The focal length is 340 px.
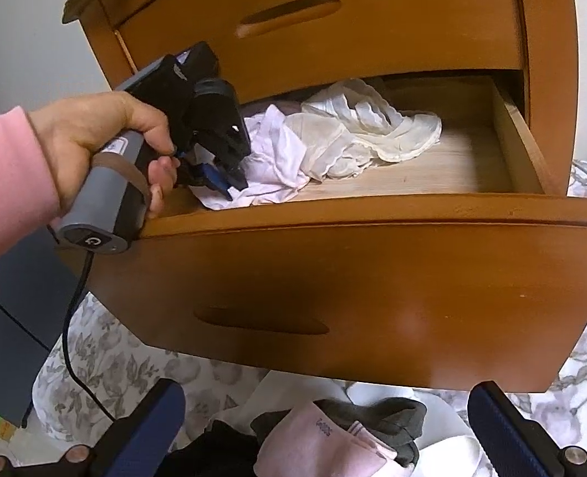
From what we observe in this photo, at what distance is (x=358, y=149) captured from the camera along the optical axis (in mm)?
327

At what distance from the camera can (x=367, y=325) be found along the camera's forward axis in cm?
17.5

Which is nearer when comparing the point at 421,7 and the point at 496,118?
the point at 421,7

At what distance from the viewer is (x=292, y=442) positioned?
8.89 inches

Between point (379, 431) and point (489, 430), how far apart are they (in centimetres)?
15.6

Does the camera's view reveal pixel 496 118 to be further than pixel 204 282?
Yes

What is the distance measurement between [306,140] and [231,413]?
0.324 m

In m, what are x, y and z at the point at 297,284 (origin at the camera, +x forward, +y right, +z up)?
(0.170, 0.002, -0.023)

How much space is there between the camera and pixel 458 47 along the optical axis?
0.223 m

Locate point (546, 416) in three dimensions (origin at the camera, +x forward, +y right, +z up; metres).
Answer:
(0.234, 0.251, -0.171)

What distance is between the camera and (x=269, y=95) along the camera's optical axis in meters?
0.318

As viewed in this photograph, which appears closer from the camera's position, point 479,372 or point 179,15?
point 479,372

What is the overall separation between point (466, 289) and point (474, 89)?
307mm

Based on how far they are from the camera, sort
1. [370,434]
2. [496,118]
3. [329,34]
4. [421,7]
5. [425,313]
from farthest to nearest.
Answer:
[496,118], [329,34], [421,7], [370,434], [425,313]

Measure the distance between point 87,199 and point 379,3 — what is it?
0.822ft

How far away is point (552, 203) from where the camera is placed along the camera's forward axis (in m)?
0.099

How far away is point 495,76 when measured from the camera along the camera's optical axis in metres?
0.300

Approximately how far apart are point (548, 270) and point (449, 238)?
0.046 m

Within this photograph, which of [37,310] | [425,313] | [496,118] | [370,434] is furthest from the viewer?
[37,310]

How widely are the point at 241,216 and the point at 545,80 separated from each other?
0.259 meters

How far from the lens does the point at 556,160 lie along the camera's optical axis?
237 mm

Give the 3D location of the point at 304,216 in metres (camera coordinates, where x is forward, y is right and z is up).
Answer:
(0.143, 0.005, 0.009)

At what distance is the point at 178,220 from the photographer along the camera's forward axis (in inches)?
7.18
